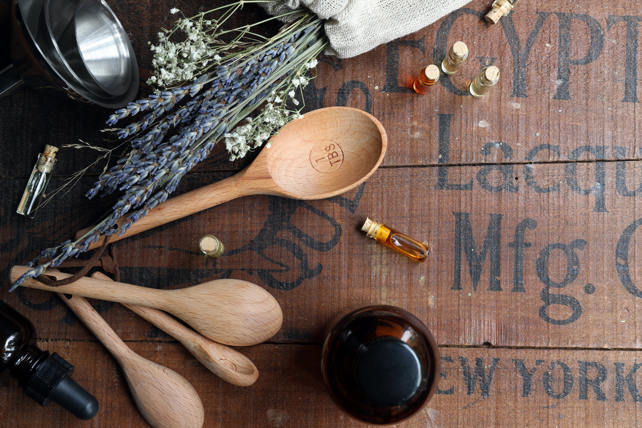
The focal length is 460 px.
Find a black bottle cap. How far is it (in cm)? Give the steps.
Location: (61, 388)
Endpoints: (36, 370), (95, 414)
Span in pixels = √((95 - 36)² + (414 - 370)²) = 74 px
True span ≈ 3.3 cm
Distance from the camera = focal length · true span / span in pixels = 460 · 3.3 / 74 = 20.5 cm
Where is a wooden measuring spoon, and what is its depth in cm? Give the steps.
Location: (289, 166)
Endpoints: (76, 238), (384, 130)
Span in pixels = √((384 - 76)² + (238 - 130)²) = 326 px
True span ≈ 16.1 cm
Distance from the camera = focal length · true span / span in pixels = 460 · 16.1 / 326 = 22.7 cm
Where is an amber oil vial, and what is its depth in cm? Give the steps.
Location: (395, 240)
Endpoints: (363, 223), (427, 256)
Span in pixels = √((427 - 363)² + (256 - 223)²) = 72 px
True span ≈ 3.5 cm
Distance from the camera = focal length · true span / span in pixels = 460 · 3.5 / 72 = 22.4 cm
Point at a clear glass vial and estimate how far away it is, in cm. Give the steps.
Location: (38, 182)
Endpoints: (24, 215), (52, 145)
Span in pixels = √((52 - 24)² + (215 - 145)²) = 75 px
True span ≈ 3.8 cm
Distance from the camera = focal length · true span / span in pixels = 460 · 3.8 / 75 = 23.3 cm
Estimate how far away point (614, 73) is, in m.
0.229
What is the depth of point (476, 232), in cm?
22.7
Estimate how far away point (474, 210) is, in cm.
22.7
